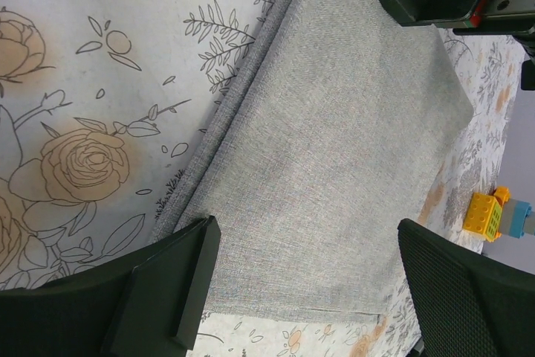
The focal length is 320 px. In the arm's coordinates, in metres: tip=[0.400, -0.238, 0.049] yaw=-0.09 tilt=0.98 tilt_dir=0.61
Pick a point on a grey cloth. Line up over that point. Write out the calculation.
Grey cloth: at (353, 114)
Spot straight below the gripper: (257, 203)
Gap right in the image ≈ 0.085 m
Gap up in the image ≈ 0.040 m
Image right, in the arm's axes = (cos(yaw), sin(yaw)) = (cos(-0.09), sin(-0.09)) = (0.996, -0.090)
Image up, in the arm's axes = (-sin(yaw), cos(yaw)) = (0.090, 0.996)
Move = gap right × image right + gap up × image up = 0.085 × (0.996, -0.090) + 0.040 × (0.090, 0.996) = (0.088, 0.032) m
New position = tip + move = (0.400, -0.238) + (0.088, 0.032) = (0.488, -0.206) m
Distance to move = √(0.088² + 0.032²) = 0.094 m
Lined up before the move (within 0.02 m)? 0.094 ≥ 0.02, so no
